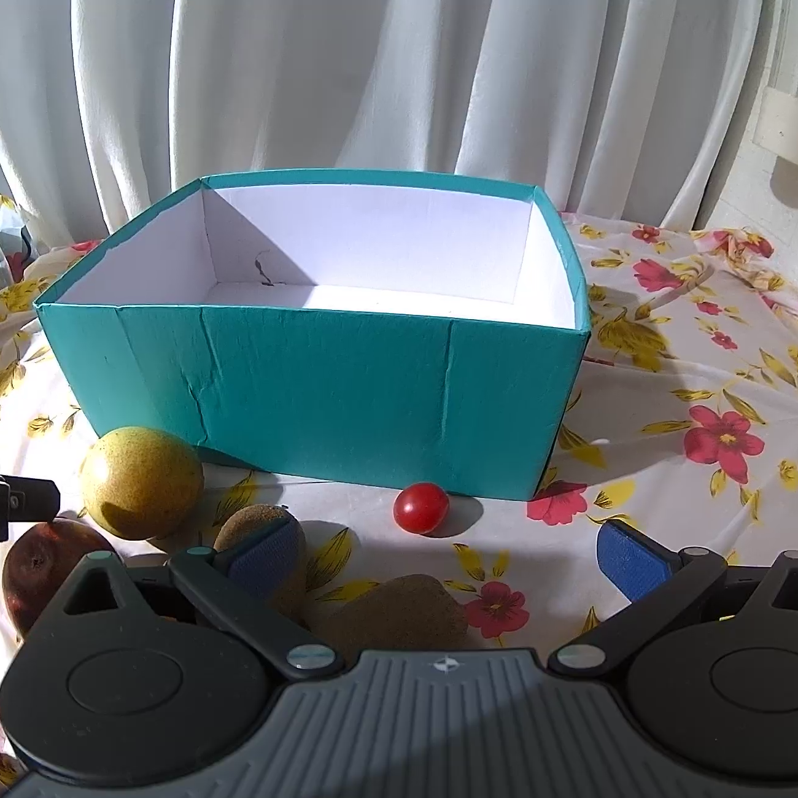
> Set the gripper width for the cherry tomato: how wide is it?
Approximately 1.0 in
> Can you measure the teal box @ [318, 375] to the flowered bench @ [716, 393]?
Approximately 12.0 in
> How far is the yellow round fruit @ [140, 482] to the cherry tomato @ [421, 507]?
Approximately 5.3 in
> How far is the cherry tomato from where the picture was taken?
Approximately 8.4 in
